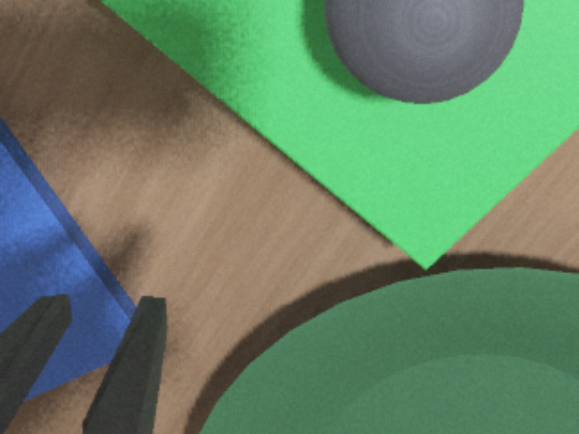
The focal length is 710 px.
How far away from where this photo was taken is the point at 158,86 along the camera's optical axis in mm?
206

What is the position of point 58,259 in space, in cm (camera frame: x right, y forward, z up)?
(-7.0, 22.2, -1.3)

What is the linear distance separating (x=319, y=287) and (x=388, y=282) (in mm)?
22

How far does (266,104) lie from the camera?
0.172 meters

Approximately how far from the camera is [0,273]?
0.226m

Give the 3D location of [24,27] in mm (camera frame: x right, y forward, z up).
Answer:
(-74, 201, 53)

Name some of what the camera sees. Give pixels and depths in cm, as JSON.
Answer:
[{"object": "ball", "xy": [423, 0], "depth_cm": 12.2}, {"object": "box", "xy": [266, 43], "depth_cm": 16.6}, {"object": "plate", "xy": [493, 406], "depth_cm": 24.0}]

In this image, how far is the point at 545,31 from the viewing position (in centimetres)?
16.1

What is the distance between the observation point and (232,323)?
0.238 metres

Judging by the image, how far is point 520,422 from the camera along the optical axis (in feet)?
0.795

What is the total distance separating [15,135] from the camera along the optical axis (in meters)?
0.215

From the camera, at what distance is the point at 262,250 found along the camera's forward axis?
0.740 feet

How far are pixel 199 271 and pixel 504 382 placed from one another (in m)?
0.107
